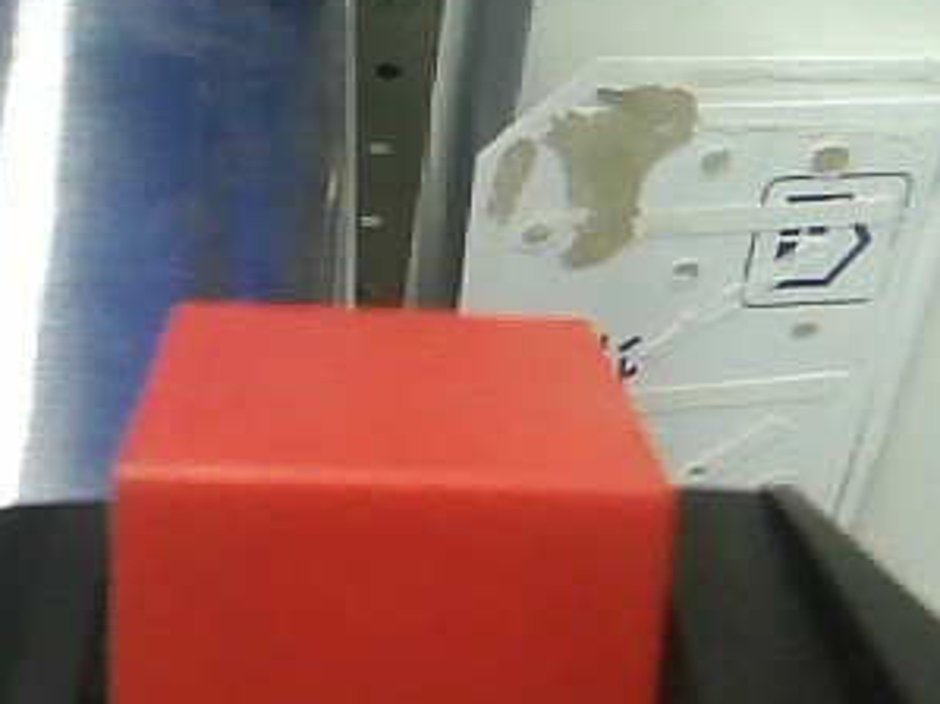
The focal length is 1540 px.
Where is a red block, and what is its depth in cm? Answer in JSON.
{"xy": [394, 517], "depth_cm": 8.7}
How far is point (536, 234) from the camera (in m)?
0.921
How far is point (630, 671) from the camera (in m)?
0.090
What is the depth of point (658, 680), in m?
0.092
